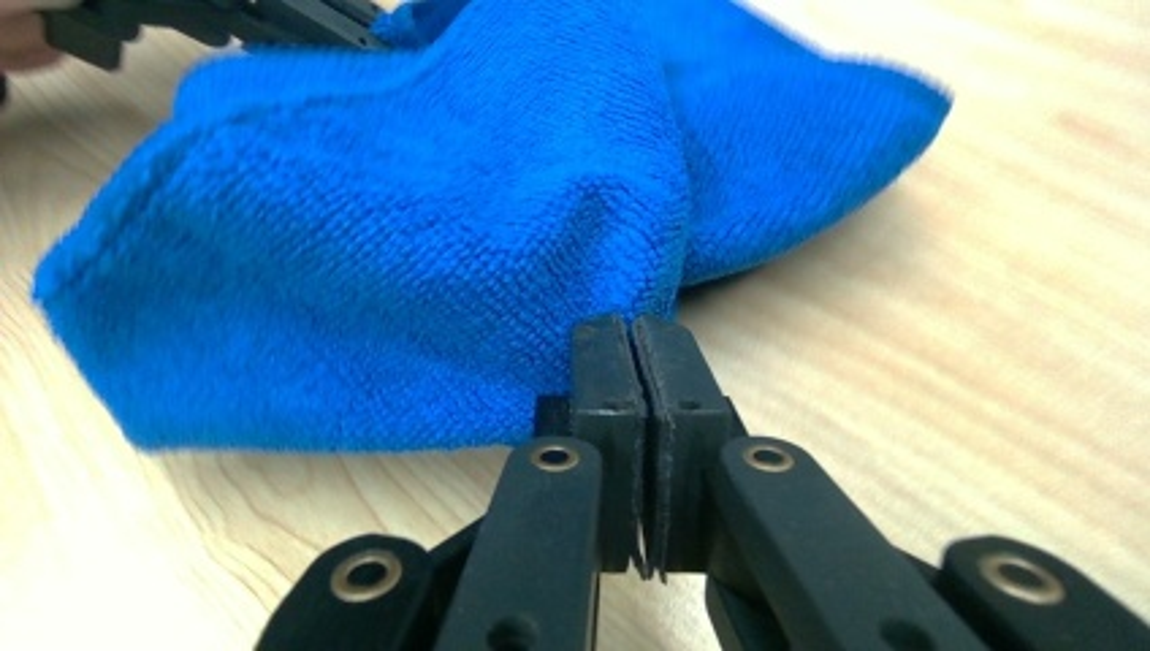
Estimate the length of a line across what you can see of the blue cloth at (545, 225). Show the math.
Actual size ~ 14.0 cm
Endpoints: (80, 225), (831, 225)
Apparent size = 831 - 80 = 751 px
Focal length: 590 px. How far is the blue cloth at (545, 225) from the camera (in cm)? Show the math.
Depth = focal length * actual size / apparent size = 590 * 14.0 / 751 = 11.0 cm
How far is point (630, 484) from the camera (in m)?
0.075
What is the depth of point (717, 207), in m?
0.140
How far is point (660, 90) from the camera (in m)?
0.135
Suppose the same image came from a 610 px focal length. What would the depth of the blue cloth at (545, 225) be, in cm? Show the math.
Depth = focal length * actual size / apparent size = 610 * 14.0 / 751 = 11.4 cm
